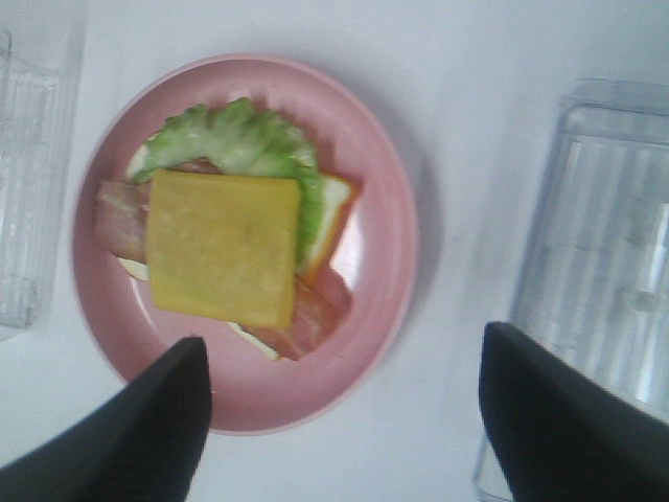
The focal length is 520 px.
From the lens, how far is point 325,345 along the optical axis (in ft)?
0.988

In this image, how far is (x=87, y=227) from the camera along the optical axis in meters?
0.310

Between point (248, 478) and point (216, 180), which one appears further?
point (248, 478)

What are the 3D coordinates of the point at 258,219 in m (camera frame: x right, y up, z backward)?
(-0.039, 0.007, -0.269)

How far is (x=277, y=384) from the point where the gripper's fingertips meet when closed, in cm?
19.8

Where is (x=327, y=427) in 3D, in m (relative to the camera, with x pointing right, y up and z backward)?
(-0.004, -0.116, -0.312)

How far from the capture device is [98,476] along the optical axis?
0.068 metres

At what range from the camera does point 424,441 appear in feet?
0.979

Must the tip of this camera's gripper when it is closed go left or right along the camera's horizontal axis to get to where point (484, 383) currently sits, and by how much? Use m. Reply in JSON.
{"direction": "right", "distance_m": 0.033}

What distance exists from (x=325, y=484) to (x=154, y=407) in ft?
0.846

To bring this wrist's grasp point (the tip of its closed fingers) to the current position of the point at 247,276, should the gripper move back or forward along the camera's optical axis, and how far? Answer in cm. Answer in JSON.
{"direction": "forward", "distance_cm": 15.1}

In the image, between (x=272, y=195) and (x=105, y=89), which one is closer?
(x=272, y=195)

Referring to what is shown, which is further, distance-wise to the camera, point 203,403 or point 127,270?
point 127,270

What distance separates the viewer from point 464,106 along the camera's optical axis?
0.282 meters

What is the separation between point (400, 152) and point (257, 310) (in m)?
0.117

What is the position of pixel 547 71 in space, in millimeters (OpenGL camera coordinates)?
(110, 83, -272)

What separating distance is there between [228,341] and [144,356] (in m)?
0.052

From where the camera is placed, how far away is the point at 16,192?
0.355 m

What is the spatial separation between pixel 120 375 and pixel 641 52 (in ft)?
1.079

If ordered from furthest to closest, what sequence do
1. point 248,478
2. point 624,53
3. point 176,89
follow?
point 248,478, point 176,89, point 624,53

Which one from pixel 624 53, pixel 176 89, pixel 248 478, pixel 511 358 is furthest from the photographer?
pixel 248 478

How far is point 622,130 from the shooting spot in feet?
0.867

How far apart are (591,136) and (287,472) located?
256mm

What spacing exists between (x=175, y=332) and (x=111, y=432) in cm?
25.8

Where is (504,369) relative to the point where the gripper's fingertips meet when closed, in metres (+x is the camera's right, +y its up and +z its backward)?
(0.033, 0.004, 0.017)

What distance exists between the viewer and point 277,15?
0.305 metres

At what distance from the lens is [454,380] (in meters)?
0.293
